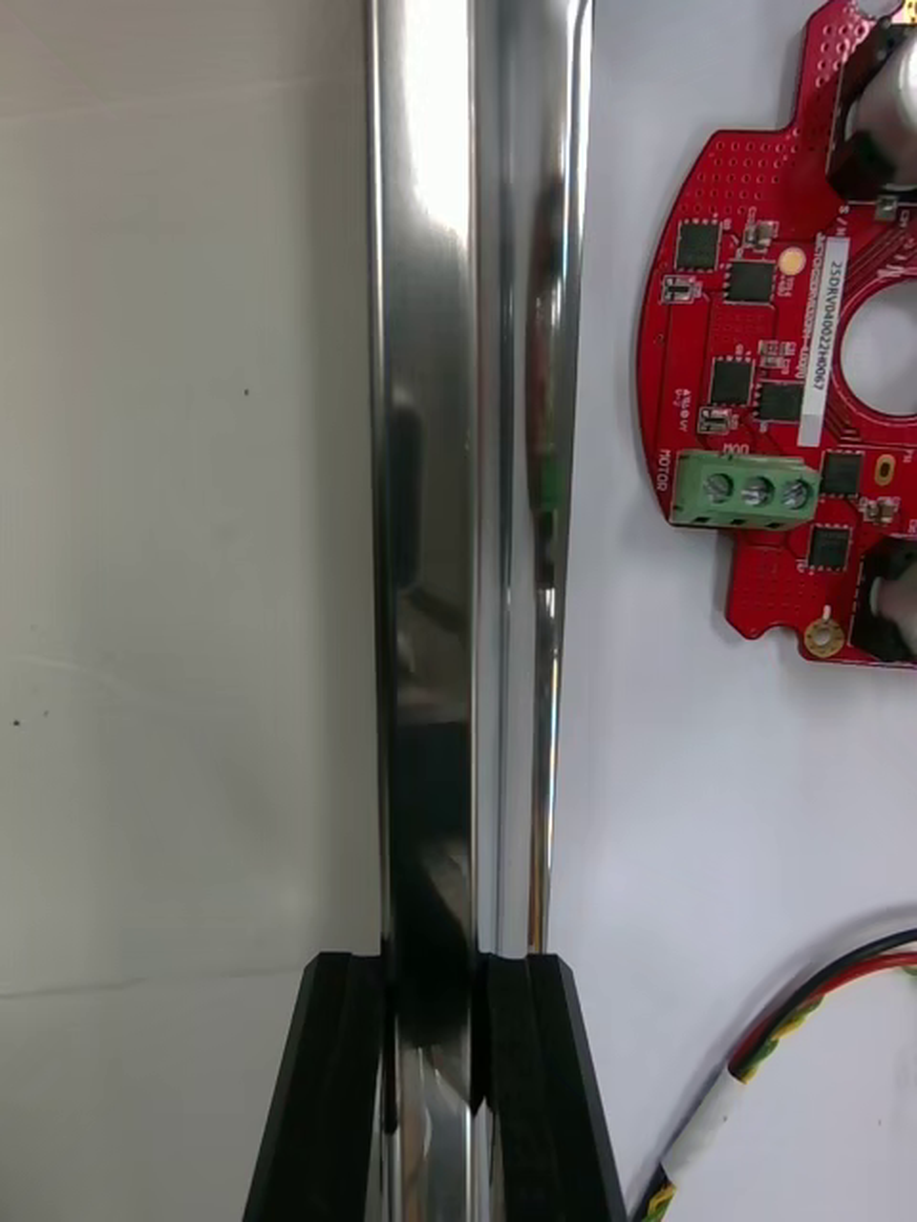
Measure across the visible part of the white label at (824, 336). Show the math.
True size ≈ 2.7 cm
Edges: (809, 445), (838, 238)
Size in pixels = √((838 − 809)² + (445 − 238)²) = 209 px
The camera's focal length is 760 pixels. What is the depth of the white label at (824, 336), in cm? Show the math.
Distance from the camera = focal length × true size / size in pixels = 760 × 2.7 / 209 = 9.8 cm
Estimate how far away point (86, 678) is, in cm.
11.1
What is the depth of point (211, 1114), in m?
0.128
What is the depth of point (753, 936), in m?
0.128
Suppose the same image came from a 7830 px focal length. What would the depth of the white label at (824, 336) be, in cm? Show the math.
Distance from the camera = focal length × true size / size in pixels = 7830 × 2.7 / 209 = 101.2 cm
